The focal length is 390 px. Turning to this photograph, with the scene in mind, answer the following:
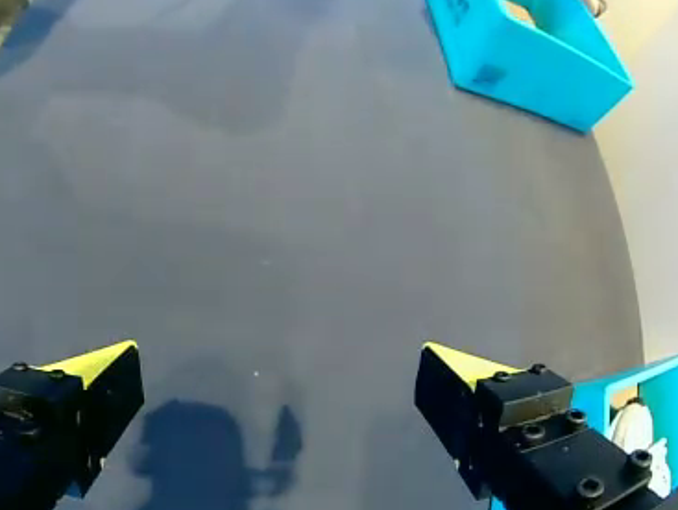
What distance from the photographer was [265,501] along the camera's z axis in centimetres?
27.3

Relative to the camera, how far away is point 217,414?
28.7cm

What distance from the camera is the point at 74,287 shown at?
0.278 metres

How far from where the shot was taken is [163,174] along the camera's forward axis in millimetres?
336

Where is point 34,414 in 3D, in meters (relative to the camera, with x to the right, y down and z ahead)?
(-0.062, 0.037, 0.058)

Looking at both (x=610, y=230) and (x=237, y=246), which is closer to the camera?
(x=237, y=246)

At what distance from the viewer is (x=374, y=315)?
355mm

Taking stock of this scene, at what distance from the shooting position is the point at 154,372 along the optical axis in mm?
281

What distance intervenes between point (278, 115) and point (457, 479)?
42.1cm

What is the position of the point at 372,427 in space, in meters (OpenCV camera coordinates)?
(0.033, 0.153, 0.321)

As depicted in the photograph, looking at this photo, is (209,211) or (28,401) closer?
(28,401)

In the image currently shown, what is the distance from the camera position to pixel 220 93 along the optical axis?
1.259 ft

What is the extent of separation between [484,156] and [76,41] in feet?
1.795

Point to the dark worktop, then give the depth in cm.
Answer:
(276,124), 39.1 cm

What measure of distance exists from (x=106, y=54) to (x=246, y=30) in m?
0.183

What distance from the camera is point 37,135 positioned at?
0.992 feet

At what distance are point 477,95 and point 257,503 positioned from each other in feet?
1.845
